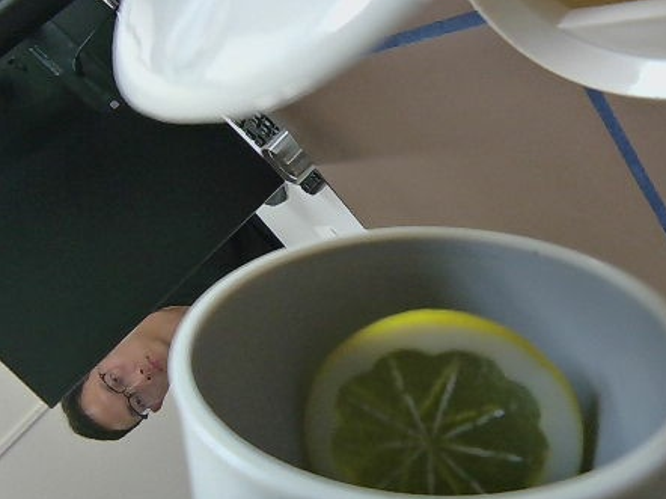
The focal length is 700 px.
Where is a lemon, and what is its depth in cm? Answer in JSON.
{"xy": [436, 403], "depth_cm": 12.4}
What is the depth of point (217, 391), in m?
0.120
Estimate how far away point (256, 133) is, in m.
0.791
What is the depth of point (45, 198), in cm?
67.2
